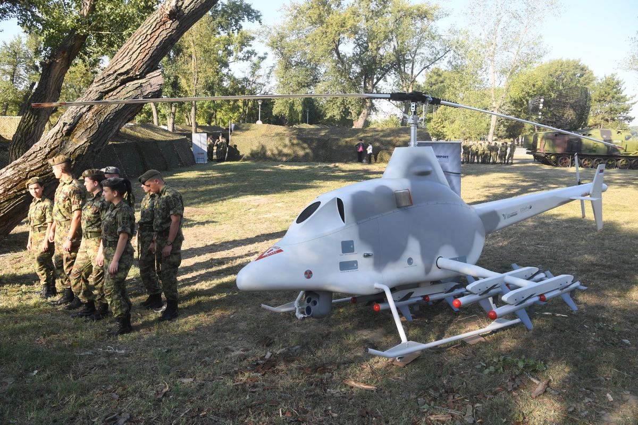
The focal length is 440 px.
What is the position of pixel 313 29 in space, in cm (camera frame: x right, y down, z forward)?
(-52, -1702, 4128)

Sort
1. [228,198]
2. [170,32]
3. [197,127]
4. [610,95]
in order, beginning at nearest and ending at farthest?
[170,32], [228,198], [197,127], [610,95]

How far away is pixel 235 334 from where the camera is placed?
5.11 m

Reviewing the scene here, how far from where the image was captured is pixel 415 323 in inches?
211

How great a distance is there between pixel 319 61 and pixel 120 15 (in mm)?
30288

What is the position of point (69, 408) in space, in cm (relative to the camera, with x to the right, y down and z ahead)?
(-203, 160, 362)

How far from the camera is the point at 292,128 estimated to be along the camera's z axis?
3306 centimetres

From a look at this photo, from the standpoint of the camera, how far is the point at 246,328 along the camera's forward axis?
529 centimetres

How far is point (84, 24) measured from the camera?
11852 mm

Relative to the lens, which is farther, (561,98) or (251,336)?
(561,98)

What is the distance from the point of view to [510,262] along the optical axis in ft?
25.5

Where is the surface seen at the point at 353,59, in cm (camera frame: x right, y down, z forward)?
(321, -1435, 4156)

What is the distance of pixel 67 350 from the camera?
4.60m

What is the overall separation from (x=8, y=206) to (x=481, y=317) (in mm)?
7346

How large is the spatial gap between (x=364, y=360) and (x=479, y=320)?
1.82m

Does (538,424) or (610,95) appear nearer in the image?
(538,424)

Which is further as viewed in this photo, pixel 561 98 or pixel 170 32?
pixel 561 98

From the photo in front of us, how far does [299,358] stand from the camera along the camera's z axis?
4527mm

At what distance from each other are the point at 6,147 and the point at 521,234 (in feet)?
48.3

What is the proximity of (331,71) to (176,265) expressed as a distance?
38557 mm

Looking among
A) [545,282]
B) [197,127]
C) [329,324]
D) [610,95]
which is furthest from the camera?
[610,95]

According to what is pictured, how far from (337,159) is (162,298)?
25541mm

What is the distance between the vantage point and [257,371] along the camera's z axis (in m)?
4.27
